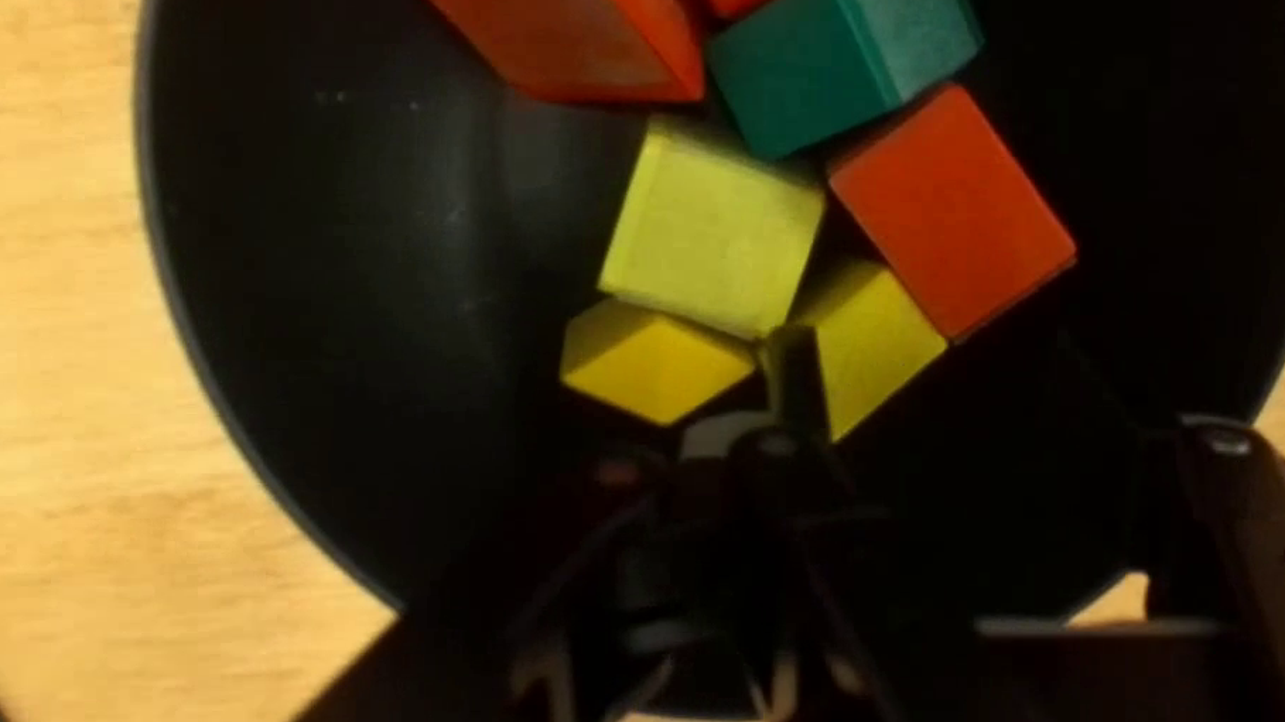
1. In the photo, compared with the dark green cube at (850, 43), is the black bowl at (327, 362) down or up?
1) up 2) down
2) down
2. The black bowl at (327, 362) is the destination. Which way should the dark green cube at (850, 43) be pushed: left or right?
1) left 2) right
1) left
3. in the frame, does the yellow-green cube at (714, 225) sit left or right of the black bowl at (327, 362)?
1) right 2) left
1) right
